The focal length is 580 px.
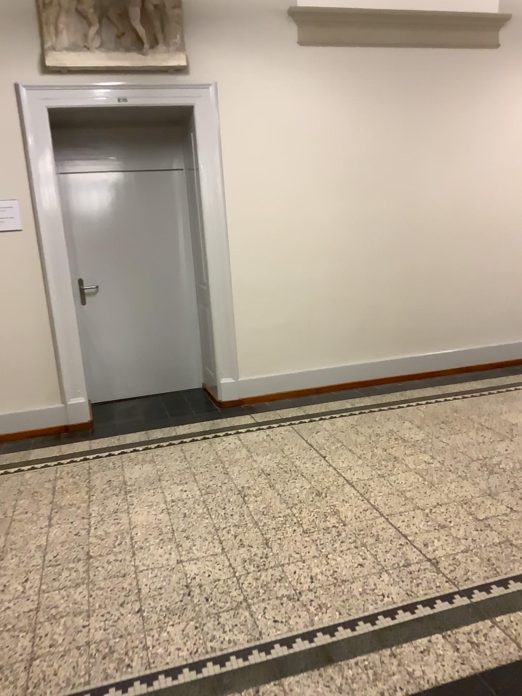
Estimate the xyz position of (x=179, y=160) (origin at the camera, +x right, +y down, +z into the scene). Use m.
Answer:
(-0.68, -1.53, 4.90)

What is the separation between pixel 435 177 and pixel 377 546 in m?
3.43

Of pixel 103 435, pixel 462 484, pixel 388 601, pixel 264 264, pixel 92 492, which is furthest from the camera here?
pixel 264 264

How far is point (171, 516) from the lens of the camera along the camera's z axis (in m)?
3.00

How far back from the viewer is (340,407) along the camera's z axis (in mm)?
4562

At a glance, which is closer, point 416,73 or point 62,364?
point 62,364

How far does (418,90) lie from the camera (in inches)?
188

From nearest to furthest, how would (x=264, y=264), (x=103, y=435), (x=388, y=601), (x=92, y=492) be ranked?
(x=388, y=601)
(x=92, y=492)
(x=103, y=435)
(x=264, y=264)

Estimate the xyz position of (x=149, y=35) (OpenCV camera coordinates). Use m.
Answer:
(-0.79, -2.18, 4.13)

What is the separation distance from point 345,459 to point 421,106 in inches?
121

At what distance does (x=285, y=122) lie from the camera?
4535mm

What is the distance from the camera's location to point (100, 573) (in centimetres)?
253

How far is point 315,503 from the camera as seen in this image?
3.04 meters

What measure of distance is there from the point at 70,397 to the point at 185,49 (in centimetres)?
272

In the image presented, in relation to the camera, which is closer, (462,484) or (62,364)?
(462,484)

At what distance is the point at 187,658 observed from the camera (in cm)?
201

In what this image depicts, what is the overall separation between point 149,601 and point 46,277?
264 cm

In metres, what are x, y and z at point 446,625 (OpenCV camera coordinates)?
(0.67, 1.03, 2.08)

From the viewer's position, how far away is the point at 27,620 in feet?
7.42

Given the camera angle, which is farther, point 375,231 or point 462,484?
point 375,231

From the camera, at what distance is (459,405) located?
4.40 m

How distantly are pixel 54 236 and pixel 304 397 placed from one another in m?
2.35

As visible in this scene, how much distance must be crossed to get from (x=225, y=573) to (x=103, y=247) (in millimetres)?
3248
